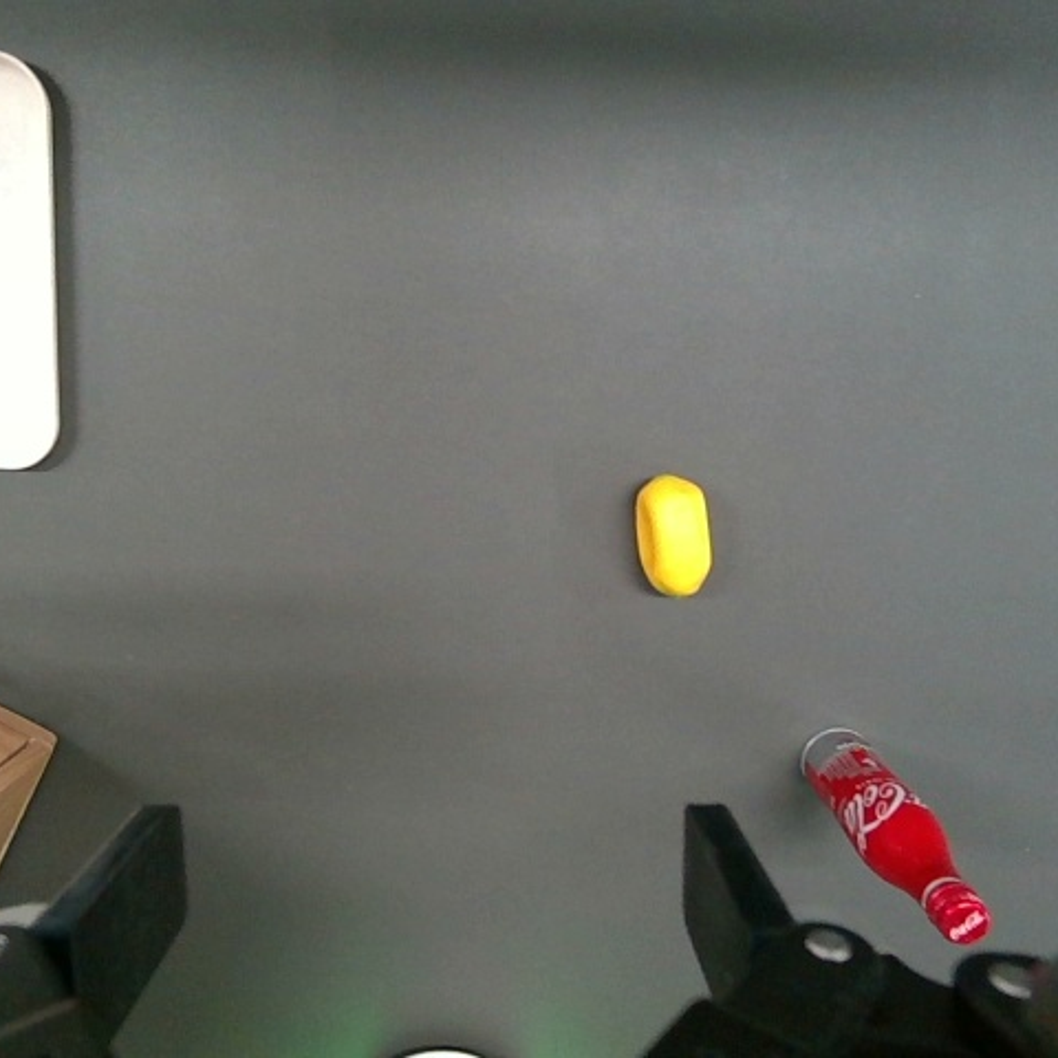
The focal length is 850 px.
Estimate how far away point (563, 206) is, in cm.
55.2
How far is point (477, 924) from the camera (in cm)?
66.1
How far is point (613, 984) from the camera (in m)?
0.669
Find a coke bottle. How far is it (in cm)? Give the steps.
Location: (895, 832)
Opposite edges: (868, 863), (927, 809)
Apparent size = √((927 − 868)² + (863 − 809)²) = 80 px
True size ≈ 4.9 cm
Distance from the camera = focal length × true size / apparent size = 850 × 4.9 / 80 = 52.1 cm
